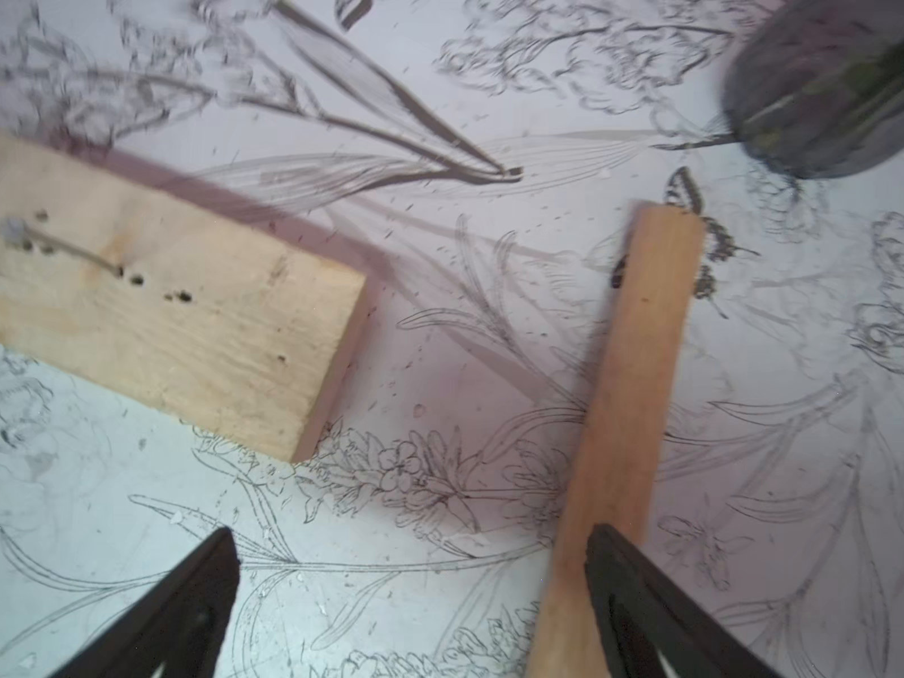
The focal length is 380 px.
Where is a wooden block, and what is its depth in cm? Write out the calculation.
Location: (224, 342)
Endpoints: (80, 375), (155, 191)
Size in pixels = √((155 - 80)² + (375 - 191)²) = 199 px
Real size ≈ 8.0 cm
Distance = focal length × real size / size in pixels = 380 × 8.0 / 199 = 15.3 cm
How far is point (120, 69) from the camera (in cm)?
23.3
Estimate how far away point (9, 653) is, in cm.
16.2
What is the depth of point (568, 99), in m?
0.245
